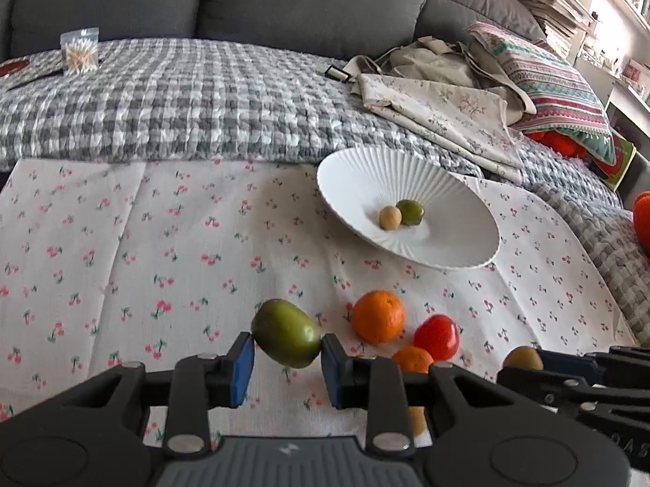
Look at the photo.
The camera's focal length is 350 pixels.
<question>Suppose a depth sensor's output is colored so far things are bright and near things are dark. Which of the green fruit seen at (283, 329) or the red tomato seen at (437, 333) shows up darker?</question>
<answer>the green fruit</answer>
<question>From the camera's view, a person staring at the green fruit seen at (283, 329) hears 'look at the red tomato seen at (437, 333)'. Which way do they turn, left or right?</question>
<answer>right</answer>
<question>The cherry-print cloth seen at (90, 268) sits toward which compass direction, west or east, if this photo was taken with the camera level and looking north?</question>
<answer>west</answer>
<question>If someone denied that the green fruit seen at (283, 329) is nearer the camera than the red tomato seen at (437, 333), would they be right or wrong?</question>
<answer>wrong</answer>
<question>Seen from the camera, does reaching the green fruit seen at (283, 329) from its left put the hand between the red tomato seen at (437, 333) and the green fruit seen at (283, 329)?</question>
<answer>no</answer>
